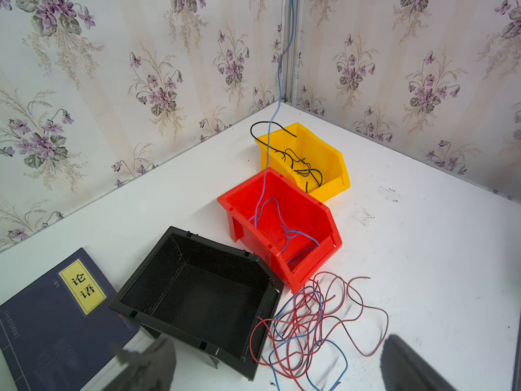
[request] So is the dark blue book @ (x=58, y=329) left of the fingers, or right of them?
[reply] left
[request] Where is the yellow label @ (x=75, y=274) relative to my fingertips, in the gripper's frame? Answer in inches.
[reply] left 12.3 inches / down 6.3 inches / forward 8.9 inches
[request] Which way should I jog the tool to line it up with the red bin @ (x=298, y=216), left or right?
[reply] right
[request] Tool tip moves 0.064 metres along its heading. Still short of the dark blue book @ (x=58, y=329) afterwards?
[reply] yep
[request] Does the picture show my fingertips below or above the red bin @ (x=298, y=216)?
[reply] below
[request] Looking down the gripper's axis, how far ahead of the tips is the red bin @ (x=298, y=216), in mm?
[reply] 326 millimetres
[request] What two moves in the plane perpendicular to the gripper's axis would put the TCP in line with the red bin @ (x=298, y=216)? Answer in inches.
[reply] right 1.4 inches / down 4.7 inches
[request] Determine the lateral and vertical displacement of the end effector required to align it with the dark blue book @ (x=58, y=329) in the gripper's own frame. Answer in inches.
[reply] left 11.6 inches / down 7.4 inches
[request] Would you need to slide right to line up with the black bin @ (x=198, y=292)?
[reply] nope
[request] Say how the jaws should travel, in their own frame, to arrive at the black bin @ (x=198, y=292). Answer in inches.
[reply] left 4.8 inches / down 7.1 inches / forward 8.4 inches
